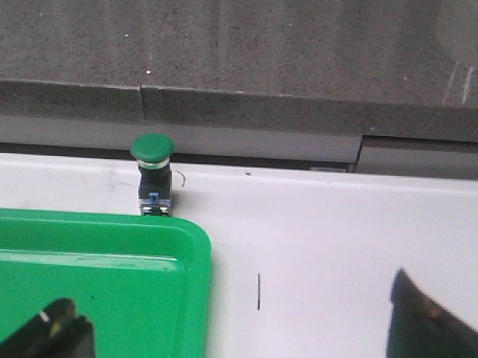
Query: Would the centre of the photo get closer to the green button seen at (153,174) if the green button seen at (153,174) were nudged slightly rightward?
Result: yes
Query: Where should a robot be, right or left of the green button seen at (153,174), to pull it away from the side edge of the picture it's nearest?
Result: right
